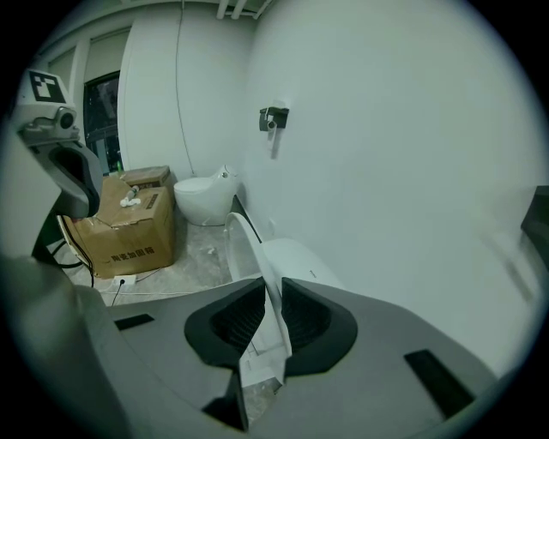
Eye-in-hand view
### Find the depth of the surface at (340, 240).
445 mm

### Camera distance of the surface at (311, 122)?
476 mm

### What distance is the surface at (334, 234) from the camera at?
469 mm

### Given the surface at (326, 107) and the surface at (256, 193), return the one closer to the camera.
the surface at (326, 107)

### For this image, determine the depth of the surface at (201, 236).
1197 mm

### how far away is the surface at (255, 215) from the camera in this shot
1260 mm

